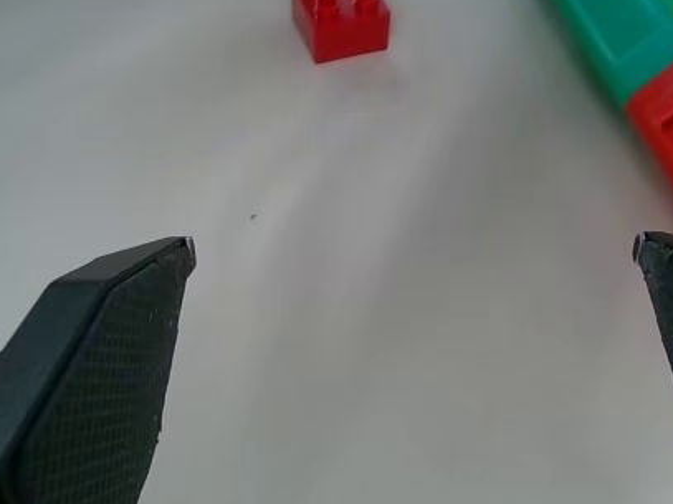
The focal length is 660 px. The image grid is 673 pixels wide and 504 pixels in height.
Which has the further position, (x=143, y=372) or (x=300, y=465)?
(x=300, y=465)

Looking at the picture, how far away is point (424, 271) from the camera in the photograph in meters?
0.217

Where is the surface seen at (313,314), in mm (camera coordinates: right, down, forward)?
(-7, 19, 210)

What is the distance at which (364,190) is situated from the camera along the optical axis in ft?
0.776

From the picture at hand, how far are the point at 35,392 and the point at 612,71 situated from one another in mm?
223

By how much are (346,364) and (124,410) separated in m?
0.125

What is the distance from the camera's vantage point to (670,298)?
92mm

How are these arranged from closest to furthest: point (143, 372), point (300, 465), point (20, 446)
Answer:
point (20, 446) → point (143, 372) → point (300, 465)

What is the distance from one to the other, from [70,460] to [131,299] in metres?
0.021

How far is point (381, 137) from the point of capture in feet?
0.822

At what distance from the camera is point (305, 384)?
0.646 ft

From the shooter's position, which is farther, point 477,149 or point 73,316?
point 477,149

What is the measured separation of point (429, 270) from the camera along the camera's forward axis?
0.712 feet

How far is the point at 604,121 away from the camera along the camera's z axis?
0.825 feet

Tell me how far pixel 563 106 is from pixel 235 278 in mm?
147

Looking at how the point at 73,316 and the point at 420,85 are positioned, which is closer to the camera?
the point at 73,316

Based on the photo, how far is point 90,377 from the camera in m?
0.071

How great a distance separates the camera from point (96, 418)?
0.072 metres

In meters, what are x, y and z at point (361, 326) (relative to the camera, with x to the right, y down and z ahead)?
(0.008, 0.023, 0.207)

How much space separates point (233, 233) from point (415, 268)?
63 millimetres

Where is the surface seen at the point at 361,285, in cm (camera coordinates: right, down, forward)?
(0.8, 1.1, 21.5)

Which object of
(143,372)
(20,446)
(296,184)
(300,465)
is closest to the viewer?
(20,446)

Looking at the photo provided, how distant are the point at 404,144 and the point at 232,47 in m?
0.087
